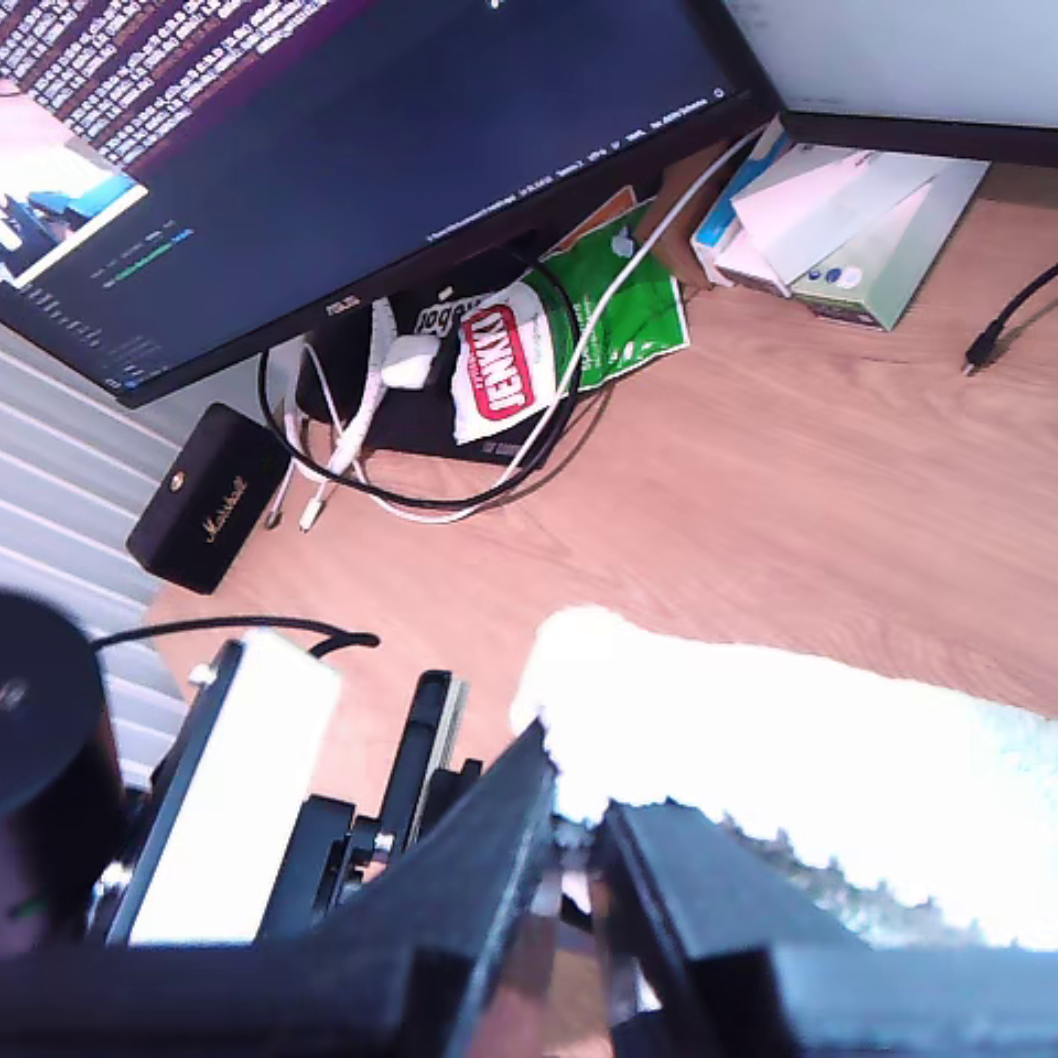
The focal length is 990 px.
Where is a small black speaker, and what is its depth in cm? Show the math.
Location: (217, 490)
Opposite edges: (164, 575), (257, 423)
Apparent size = √((257 − 164)² + (575 − 423)²) = 178 px
Physical size ≈ 15.6 cm
Distance = focal length × physical size / apparent size = 990 × 15.6 / 178 = 86.8 cm
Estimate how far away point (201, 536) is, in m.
0.88
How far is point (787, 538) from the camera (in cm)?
49.9
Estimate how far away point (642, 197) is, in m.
0.67
